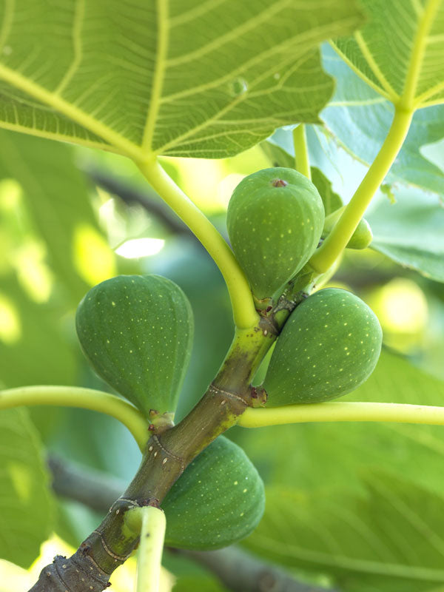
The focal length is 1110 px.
what depth is the unripe fig at column 138, row 339 at
a) 8.3 inches b) 23.8 inches c) 14.0 inches d) 4.9 inches
=> c) 14.0 inches
the green stem at column 207, row 241 further from lens than the spot at column 353, row 138
a) No b) Yes
=> a) No
need distance the green stem at column 207, row 241 to the unripe fig at column 138, row 339
a) 7.9 inches b) 2.8 inches c) 4.7 inches d) 1.6 inches
=> d) 1.6 inches
Please report the distance between the lens and the spot at column 303, row 209.
a) 31.2 inches b) 48.1 inches c) 20.3 inches d) 13.2 inches
=> d) 13.2 inches
How far away does the spot at column 26, row 495 sit from the point where this was shot?
a) 30.7 inches b) 17.1 inches c) 5.3 inches d) 9.5 inches
=> b) 17.1 inches
The spot at column 211, row 70 is how far from the camera?
a) 7.9 inches b) 12.5 inches
=> b) 12.5 inches
how far between the spot at column 211, row 70 and the spot at column 303, row 209
a) 2.0 inches b) 7.2 inches c) 3.8 inches d) 1.0 inches
=> a) 2.0 inches
